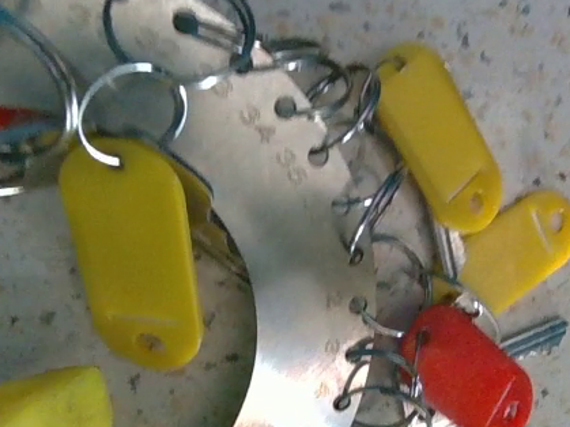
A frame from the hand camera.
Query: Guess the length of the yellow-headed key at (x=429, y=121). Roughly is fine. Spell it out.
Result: forty-nine millimetres
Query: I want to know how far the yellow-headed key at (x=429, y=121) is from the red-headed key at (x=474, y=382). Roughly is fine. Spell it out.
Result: sixty-four millimetres
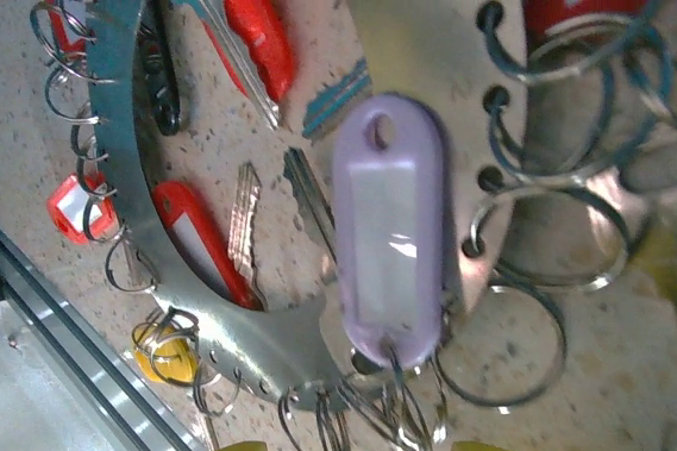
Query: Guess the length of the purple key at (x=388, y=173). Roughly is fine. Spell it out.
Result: forty-nine millimetres
